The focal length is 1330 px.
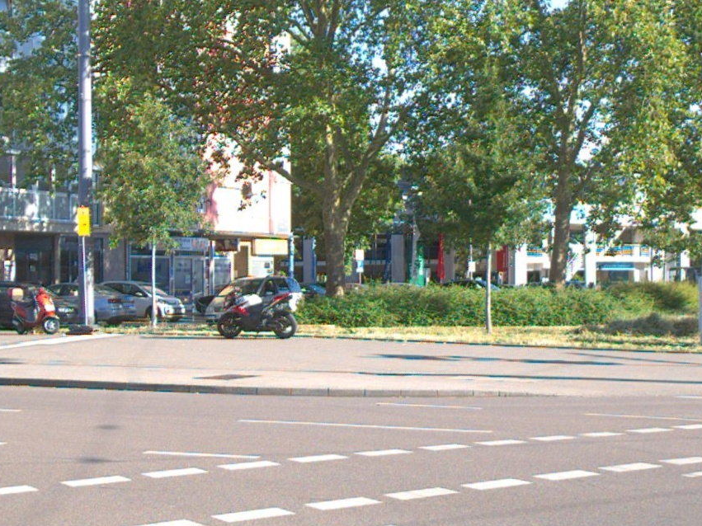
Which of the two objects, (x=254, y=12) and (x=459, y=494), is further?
(x=254, y=12)

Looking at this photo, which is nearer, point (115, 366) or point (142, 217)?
point (115, 366)

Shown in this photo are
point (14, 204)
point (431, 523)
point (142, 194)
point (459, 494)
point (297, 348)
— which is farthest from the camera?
point (14, 204)

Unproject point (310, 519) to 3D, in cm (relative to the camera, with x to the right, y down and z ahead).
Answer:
(-25, 154, 833)

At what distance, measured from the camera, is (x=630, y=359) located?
953 inches

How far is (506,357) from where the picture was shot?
24.4 metres

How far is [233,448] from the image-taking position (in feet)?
37.6

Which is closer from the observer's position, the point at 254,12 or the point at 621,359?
the point at 621,359

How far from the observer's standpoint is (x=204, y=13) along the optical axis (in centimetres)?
4250

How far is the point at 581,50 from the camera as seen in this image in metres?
44.7

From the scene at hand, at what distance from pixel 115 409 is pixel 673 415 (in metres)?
6.39

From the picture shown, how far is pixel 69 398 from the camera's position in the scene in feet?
56.5

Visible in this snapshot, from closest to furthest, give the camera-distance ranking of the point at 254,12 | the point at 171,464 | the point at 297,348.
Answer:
the point at 171,464, the point at 297,348, the point at 254,12

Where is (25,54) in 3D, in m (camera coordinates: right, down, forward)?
(-10.17, -6.20, 41.60)

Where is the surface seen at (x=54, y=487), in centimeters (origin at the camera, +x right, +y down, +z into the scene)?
(-215, 156, 965)

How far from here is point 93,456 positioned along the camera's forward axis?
11068mm

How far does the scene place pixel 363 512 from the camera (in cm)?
866

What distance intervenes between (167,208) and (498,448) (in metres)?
23.3

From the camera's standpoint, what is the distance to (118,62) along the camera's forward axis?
39296 millimetres

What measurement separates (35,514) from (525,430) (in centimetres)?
578

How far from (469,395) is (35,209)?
34.7 metres

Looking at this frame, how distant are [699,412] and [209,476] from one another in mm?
6739

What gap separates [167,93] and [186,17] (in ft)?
9.79
